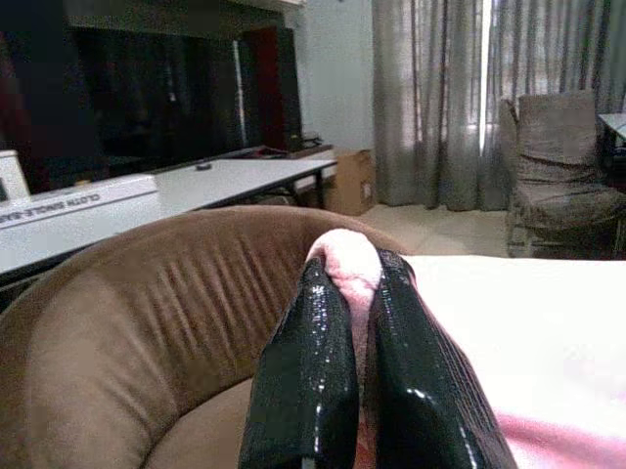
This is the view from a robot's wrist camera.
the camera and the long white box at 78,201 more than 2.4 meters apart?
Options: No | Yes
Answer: No
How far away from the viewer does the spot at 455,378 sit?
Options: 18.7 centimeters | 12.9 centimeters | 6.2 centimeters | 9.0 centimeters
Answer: 6.2 centimeters
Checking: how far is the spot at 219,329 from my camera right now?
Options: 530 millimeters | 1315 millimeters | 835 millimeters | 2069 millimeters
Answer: 835 millimeters
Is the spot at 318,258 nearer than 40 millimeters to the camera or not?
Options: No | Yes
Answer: No
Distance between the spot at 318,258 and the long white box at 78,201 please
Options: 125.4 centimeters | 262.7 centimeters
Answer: 125.4 centimeters
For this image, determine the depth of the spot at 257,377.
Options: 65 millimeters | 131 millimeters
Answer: 65 millimeters
